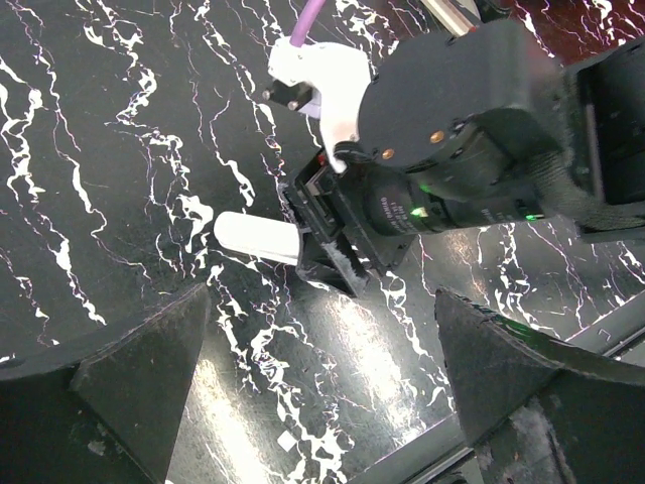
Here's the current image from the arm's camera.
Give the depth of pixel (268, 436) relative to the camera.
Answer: 35.6 cm
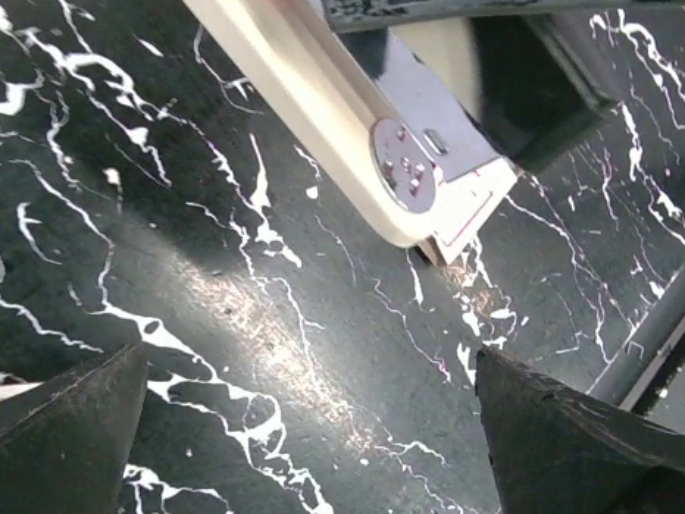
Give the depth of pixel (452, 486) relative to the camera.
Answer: 29.7 cm
